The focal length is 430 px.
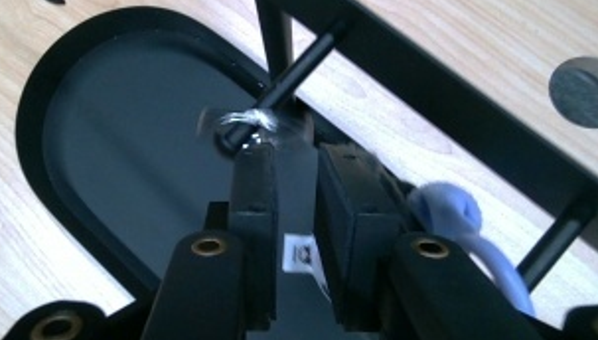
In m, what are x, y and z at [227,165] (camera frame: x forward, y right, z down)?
(0.281, -0.047, -0.003)

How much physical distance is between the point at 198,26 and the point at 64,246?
17.0 cm

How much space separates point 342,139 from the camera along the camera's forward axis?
0.28m

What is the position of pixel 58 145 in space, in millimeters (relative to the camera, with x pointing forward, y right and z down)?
(286, -169, -17)

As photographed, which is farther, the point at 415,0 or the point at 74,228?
the point at 415,0

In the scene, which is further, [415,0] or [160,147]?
[415,0]

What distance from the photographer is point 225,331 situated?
0.05 m

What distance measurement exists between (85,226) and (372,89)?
0.703ft

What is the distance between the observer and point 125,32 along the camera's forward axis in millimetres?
290

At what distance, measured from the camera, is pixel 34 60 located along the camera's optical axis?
0.975 feet

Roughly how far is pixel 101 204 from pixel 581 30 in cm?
34.5

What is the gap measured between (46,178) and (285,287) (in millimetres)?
179

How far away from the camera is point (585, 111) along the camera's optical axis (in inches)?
11.72

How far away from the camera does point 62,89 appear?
0.948 ft

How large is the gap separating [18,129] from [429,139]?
0.28 metres

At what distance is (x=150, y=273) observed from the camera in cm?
27.1

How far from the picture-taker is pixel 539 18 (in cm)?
30.8

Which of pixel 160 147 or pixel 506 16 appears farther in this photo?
pixel 506 16

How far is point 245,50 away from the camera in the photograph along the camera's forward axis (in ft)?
0.98

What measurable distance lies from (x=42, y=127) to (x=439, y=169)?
0.895 feet

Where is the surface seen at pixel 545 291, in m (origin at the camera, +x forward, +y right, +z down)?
(0.274, 0.149, 0.074)
